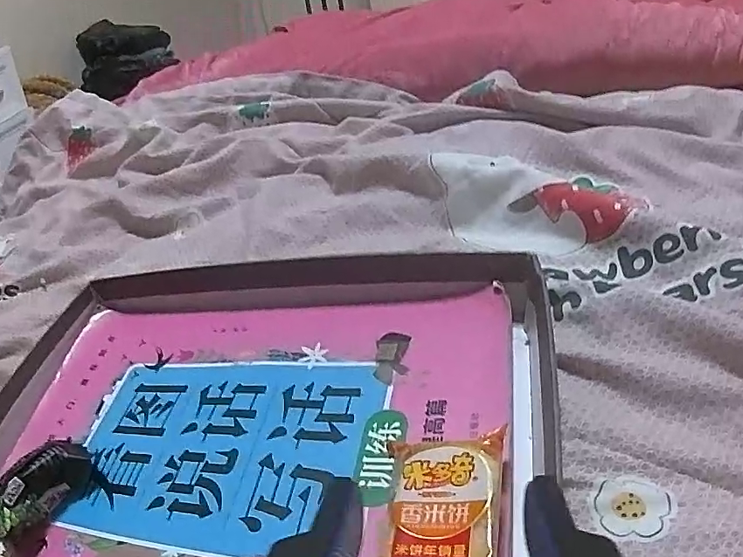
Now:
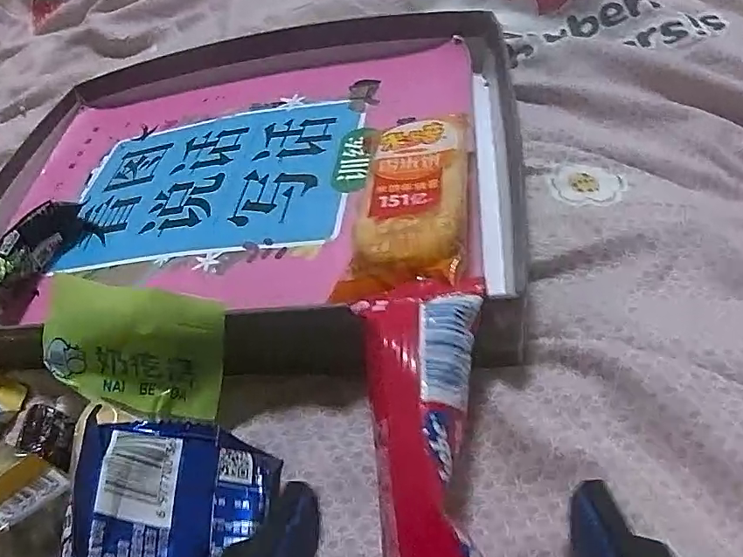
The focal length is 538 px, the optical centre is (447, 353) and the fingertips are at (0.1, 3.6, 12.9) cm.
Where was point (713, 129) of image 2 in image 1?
out of view
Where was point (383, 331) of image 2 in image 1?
out of view
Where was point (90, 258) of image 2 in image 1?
[98, 521]
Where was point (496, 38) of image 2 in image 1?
[540, 293]
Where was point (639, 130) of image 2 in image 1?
[695, 419]
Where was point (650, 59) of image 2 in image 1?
[712, 322]
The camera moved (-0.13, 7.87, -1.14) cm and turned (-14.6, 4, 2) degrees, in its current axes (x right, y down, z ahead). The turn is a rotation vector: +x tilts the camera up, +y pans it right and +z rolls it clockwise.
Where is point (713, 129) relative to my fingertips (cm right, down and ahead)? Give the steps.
In image 1: out of view, so can't triangulate
Depth ≈ 22.5 cm
Right of the camera ≈ 13.1 cm
Down from the camera ≈ -11.0 cm
Offset = (right, down, depth) - fingertips = (13.1, -11.0, 22.5) - (0.1, 3.6, 12.9) = (13.0, -14.6, 9.6) cm
Would closing now pinch that exact spot? no
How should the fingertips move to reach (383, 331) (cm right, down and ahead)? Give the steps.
In image 1: out of view, so can't triangulate
Depth ≈ 13.5 cm
Right of the camera = (x - centre x) × depth / focal length = (383 - 447) × 13.5 / 538 = -1.6 cm
Down from the camera = (y - centre y) × depth / focal length = (331 - 353) × 13.5 / 538 = -0.6 cm
Offset = (right, down, depth) - fingertips = (-1.6, -0.6, 13.5) - (0.1, 3.6, 12.9) = (-1.7, -4.2, 0.6) cm
Would closing now pinch that exact spot? no
